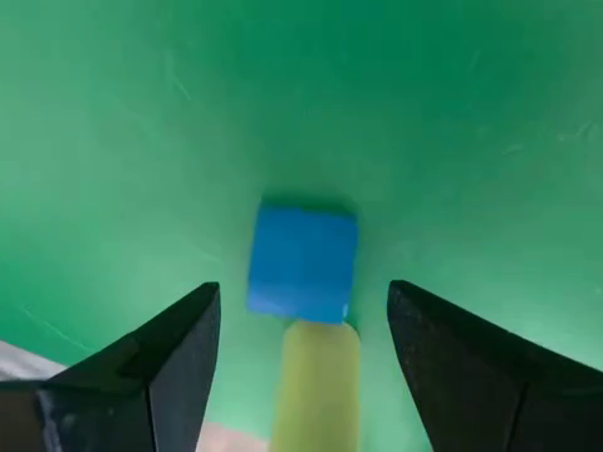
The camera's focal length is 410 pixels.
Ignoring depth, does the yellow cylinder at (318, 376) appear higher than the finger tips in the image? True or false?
false
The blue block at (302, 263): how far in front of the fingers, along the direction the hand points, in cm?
1.2
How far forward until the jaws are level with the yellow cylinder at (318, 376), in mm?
10
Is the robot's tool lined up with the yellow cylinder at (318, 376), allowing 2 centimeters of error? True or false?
false
